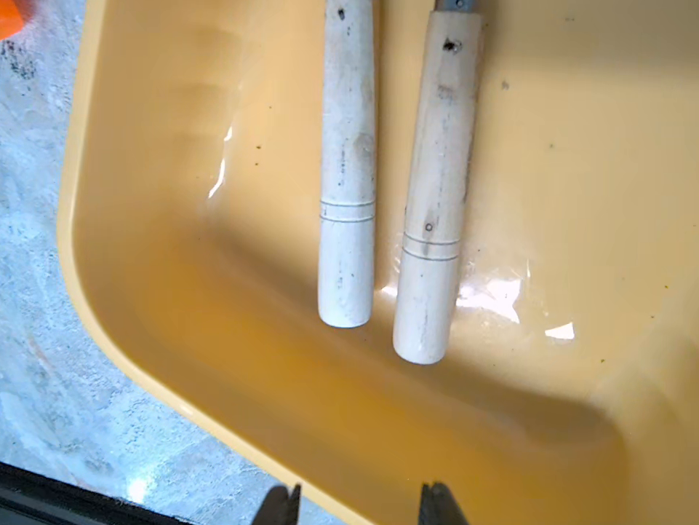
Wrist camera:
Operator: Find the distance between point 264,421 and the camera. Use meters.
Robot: 0.198 m
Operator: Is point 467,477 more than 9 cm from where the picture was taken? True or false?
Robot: True
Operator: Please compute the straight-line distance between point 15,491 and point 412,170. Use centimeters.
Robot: 37.5 cm
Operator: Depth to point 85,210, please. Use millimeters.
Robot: 180 mm
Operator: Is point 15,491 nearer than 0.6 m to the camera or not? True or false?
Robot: True
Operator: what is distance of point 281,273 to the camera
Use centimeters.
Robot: 23.9 cm
